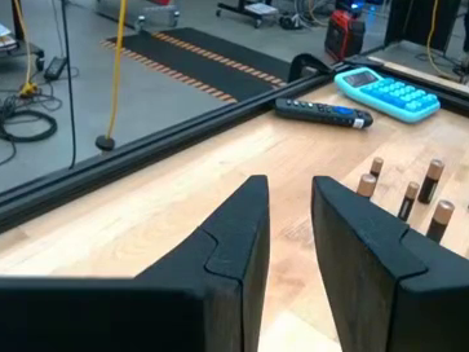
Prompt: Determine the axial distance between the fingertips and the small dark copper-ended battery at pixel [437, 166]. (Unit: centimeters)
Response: Still 28.7 centimeters.

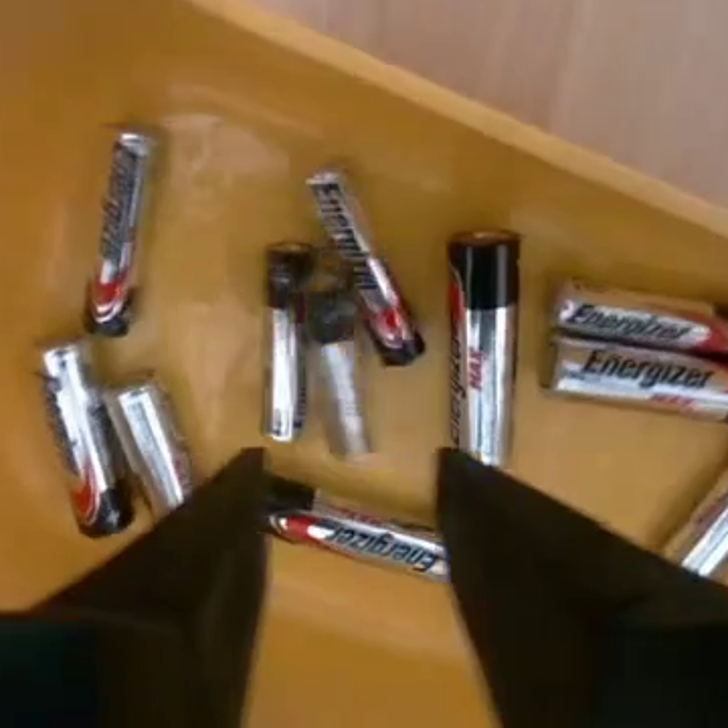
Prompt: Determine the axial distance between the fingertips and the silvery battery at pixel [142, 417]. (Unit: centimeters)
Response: Still 3.1 centimeters.

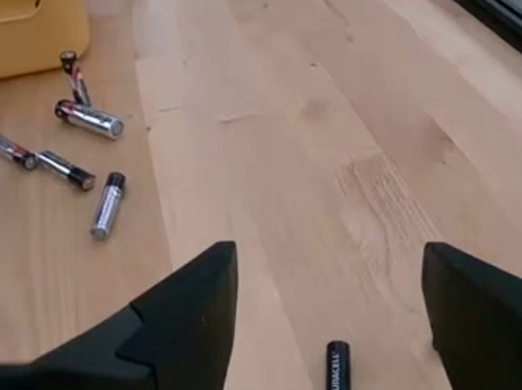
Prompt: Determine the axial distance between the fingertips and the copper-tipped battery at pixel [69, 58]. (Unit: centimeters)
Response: Still 23.6 centimeters.

